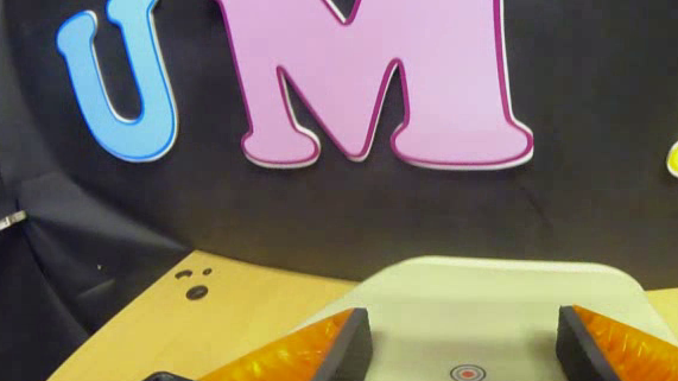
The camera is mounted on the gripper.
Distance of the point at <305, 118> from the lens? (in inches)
It's 16.4 inches away.
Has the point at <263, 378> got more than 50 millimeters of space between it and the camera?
Yep
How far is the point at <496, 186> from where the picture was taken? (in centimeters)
That's 38.0 centimeters.
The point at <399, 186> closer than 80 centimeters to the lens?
Yep
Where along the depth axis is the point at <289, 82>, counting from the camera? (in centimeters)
39.4 centimeters or so.
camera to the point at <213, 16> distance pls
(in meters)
Around 0.381 meters.
